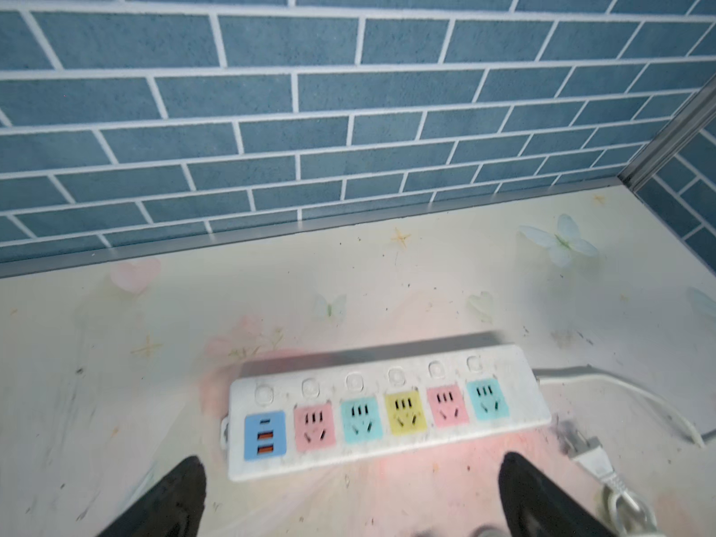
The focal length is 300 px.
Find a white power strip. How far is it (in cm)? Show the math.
Location: (308, 418)
Edge pixels: (228, 432), (534, 377)
Size in pixels = √((534 - 228)² + (432 - 377)²) = 311 px
Physical size ≈ 29.7 cm
Distance = focal length · physical size / size in pixels = 300 · 29.7 / 311 = 28.6 cm
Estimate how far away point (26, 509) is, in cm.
24.0
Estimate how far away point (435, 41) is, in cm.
29.1
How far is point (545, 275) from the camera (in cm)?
41.9
